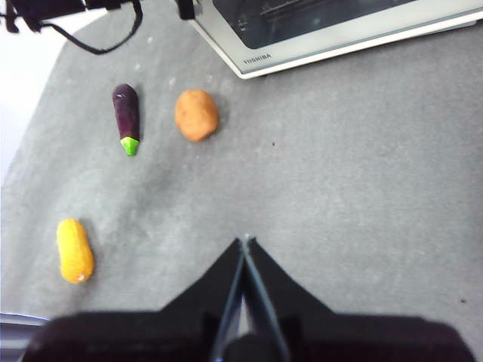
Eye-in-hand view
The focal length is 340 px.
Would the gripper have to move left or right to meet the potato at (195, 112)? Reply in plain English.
To bring the tool in line with the potato at (195, 112), nudge it left.
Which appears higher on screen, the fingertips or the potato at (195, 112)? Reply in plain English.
The potato at (195, 112) is higher in the frame.
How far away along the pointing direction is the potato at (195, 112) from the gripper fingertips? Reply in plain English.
The fingertips would draw level with the potato at (195, 112) after a forward move of 37 centimeters.
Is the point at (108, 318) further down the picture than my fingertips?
Yes.
